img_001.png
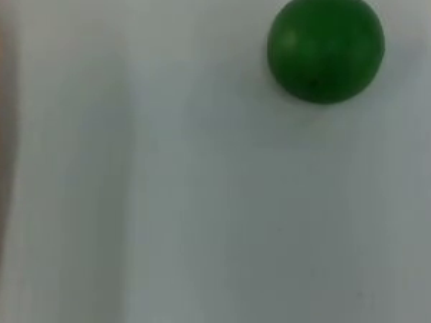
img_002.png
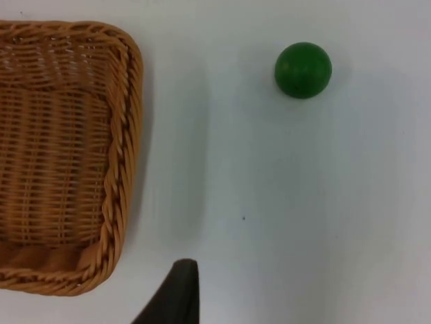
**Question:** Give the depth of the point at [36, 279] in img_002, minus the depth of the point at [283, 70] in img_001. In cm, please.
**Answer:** -8.3 centimetres

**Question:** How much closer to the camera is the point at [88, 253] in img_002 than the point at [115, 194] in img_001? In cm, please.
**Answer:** 5.4 centimetres

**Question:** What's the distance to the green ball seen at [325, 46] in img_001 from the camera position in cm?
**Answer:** 34.1 centimetres

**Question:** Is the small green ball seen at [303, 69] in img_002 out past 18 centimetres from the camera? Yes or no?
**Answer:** Yes

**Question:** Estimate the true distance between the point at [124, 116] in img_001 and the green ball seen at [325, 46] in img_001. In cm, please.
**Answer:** 8.6 centimetres

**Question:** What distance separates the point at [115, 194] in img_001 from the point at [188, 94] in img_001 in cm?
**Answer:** 5.3 centimetres

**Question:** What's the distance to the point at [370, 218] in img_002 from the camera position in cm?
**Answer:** 33.4 centimetres

